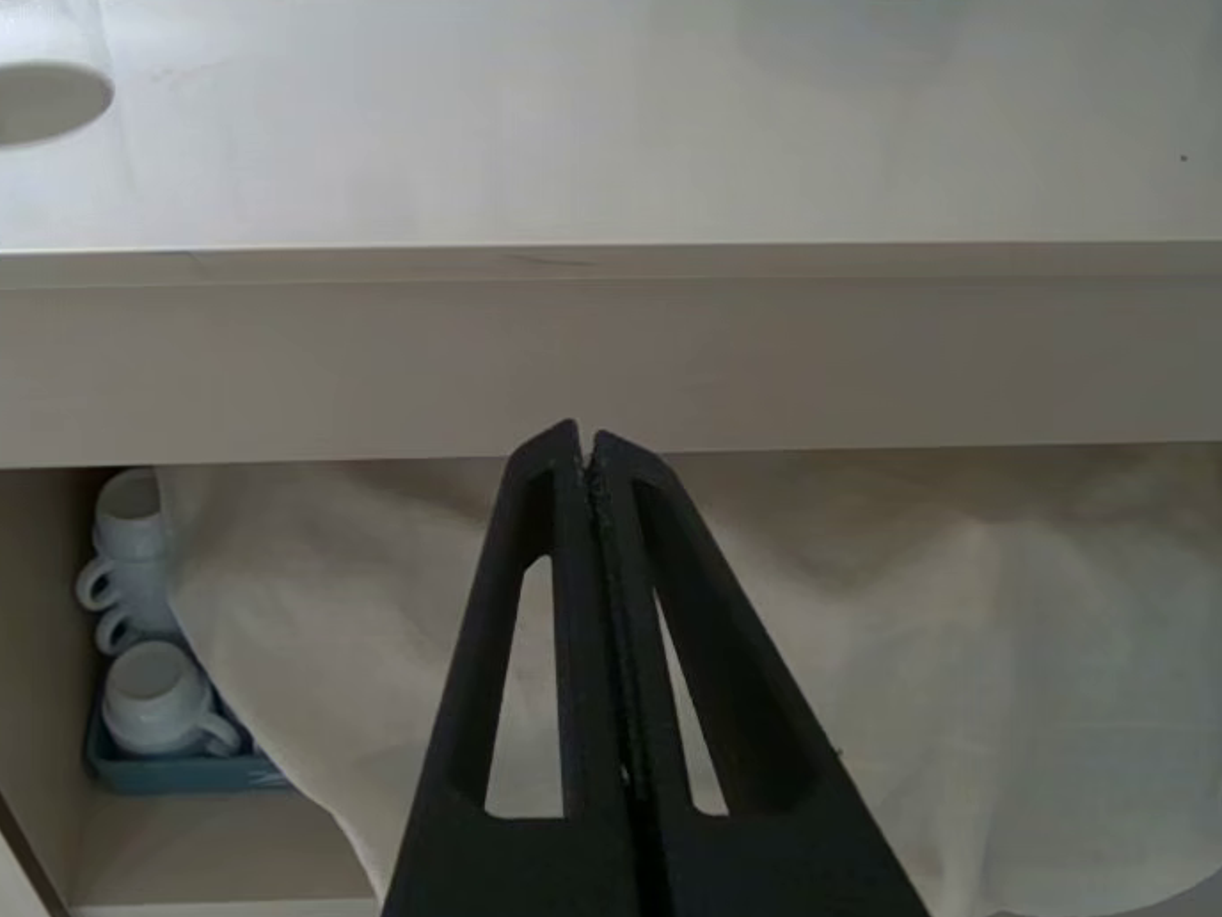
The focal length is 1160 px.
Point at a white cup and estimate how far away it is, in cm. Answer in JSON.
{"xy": [166, 722], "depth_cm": 76.3}
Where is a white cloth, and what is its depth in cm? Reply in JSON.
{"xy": [1002, 589], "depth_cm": 69.6}
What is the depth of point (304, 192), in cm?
41.9
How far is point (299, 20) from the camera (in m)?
0.525
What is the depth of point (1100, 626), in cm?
72.1
